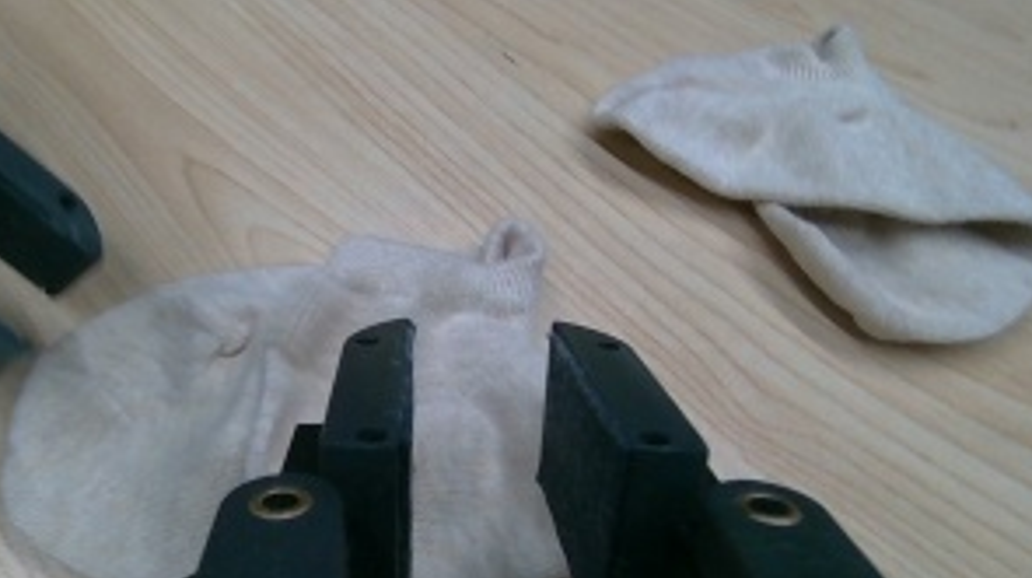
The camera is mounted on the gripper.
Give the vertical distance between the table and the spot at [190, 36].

Its height is 0.0 cm.

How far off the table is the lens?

It's 13.7 cm up.

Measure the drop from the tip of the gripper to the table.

The tips are 4.2 cm up.

